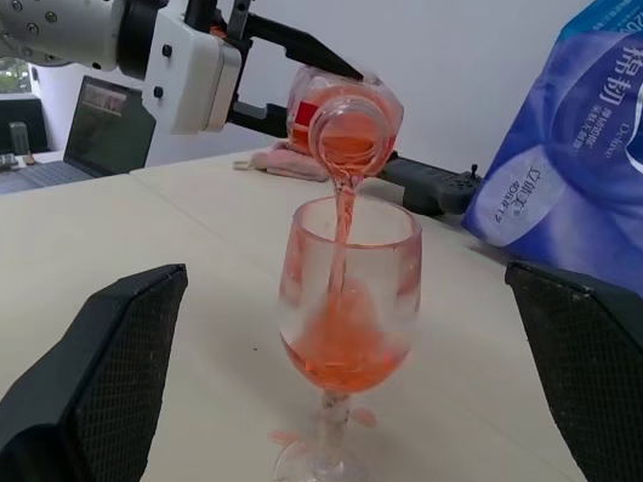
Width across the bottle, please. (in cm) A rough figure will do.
6cm

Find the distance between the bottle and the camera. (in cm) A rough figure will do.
25cm

